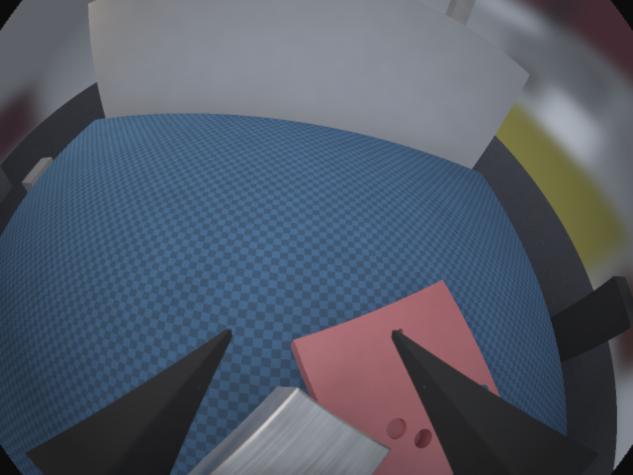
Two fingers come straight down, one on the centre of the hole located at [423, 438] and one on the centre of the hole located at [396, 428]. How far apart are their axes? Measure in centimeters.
3.1
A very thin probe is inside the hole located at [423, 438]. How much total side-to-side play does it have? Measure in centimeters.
1.9
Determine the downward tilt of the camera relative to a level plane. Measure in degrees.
52
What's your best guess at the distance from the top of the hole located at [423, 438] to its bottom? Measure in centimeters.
1.9
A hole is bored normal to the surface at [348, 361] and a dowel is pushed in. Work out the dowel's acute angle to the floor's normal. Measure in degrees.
0
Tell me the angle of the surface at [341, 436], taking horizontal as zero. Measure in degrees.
0
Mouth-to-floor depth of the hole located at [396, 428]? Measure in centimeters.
0.7
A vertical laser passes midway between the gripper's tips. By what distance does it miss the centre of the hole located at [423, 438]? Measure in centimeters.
13.7
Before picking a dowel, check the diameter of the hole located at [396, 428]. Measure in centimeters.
1.9
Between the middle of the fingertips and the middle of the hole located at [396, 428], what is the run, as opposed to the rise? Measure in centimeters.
10.6
